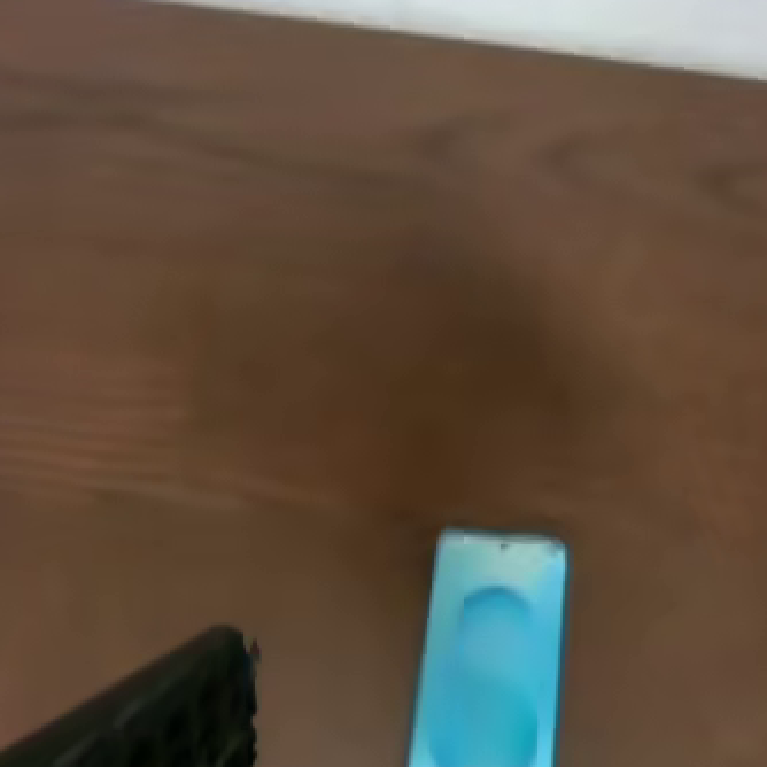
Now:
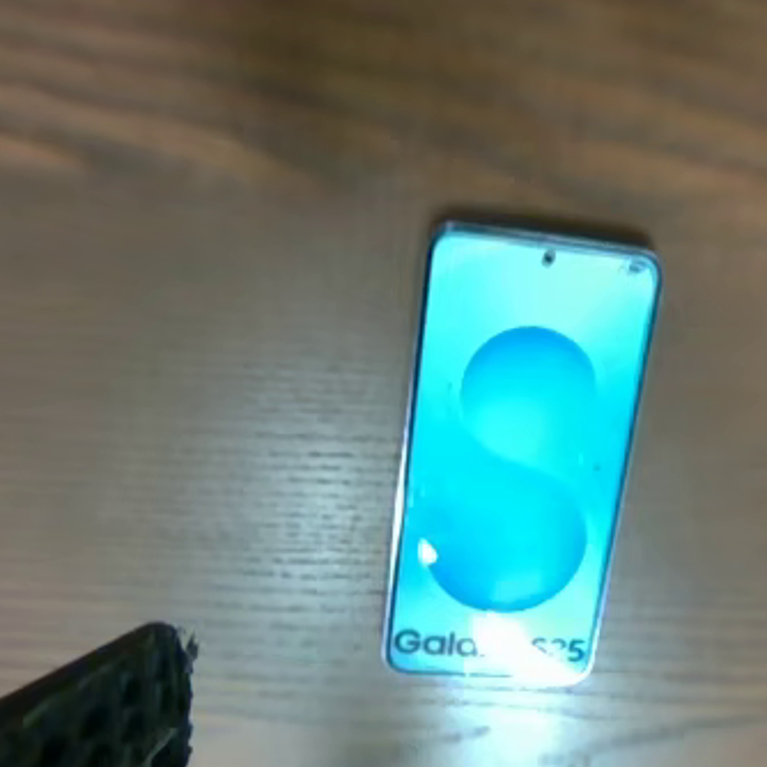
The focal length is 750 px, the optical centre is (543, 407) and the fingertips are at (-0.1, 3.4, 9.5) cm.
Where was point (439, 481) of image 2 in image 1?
[440, 693]
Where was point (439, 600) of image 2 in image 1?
out of view
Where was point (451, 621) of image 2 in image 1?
out of view
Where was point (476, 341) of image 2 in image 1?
[463, 596]
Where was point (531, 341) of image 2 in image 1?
[496, 596]
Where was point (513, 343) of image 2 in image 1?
[485, 598]
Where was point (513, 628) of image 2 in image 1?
out of view
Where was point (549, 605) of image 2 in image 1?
out of view
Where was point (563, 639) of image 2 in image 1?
out of view
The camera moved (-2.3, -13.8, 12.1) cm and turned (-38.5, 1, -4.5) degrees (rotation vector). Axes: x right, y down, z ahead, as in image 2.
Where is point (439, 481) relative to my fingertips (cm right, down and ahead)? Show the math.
Match in image 1: (440, 693)
Lens distortion: small
Without the rotation = (440, 693) rotated by (38.5, -1, 4.5) degrees = (426, 160)
Disparity in y = 160 − 481 = -321 px
Pixels from centre = 160 − 407 = -247 px
Depth = (focal length × move down − pixels from centre × move ahead) / disparity = (750 × (-13.8) − (-247) × 12.1) / (-321) = (-10350 − (-2988.7)) / (-321) = -7361.3 / (-321) = 22.9 cm
Right of the camera = (x − centre x) × depth / focal length = (439 − 543) × 22.9 / 750 = -3.2 cm
Down from the camera = (y − centre y) × depth / focal length = (481 − 407) × 22.9 / 750 = 2.3 cm
Offset = (right, down, depth) − fingertips = (-3.2, 2.3, 22.9) − (-0.1, 3.4, 9.5) = (-3.1, -1.1, 13.4) cm
Between the fingers? no
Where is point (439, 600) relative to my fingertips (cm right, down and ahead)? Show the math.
Match in image 1: out of view, so can't triangulate
Estimated depth ≈ 23.9 cm
Right of the camera = (x − centre x) × depth / focal length = (439 − 543) × 23.9 / 750 = -3.3 cm
Down from the camera = (y − centre y) × depth / focal length = (600 − 407) × 23.9 / 750 = 6.2 cm
Offset = (right, down, depth) − fingertips = (-3.3, 6.2, 23.9) − (-0.1, 3.4, 9.5) = (-3.2, 2.8, 14.4) cm
Between the fingers? no
